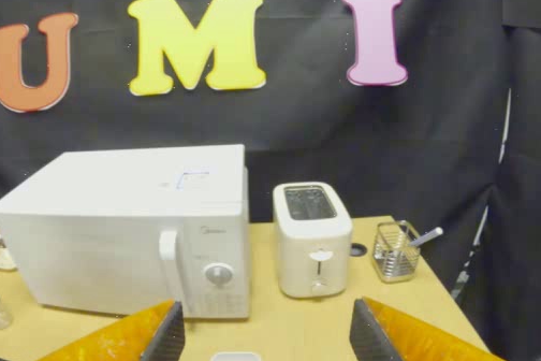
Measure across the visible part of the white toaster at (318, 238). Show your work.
Actual size ~ 13.1 cm
Edges: (277, 241), (351, 237)
Size in the image = sqrt((351 - 277)**2 + (241 - 237)**2) = 74 px
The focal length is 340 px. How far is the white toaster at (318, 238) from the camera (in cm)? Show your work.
Distance = focal length * actual size / size in the image = 340 * 13.1 / 74 = 60.2 cm
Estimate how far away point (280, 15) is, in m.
0.827
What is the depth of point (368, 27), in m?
0.813
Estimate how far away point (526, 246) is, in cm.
80.8
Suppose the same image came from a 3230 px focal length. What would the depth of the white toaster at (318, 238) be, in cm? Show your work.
Distance = focal length * actual size / size in the image = 3230 * 13.1 / 74 = 571.8 cm
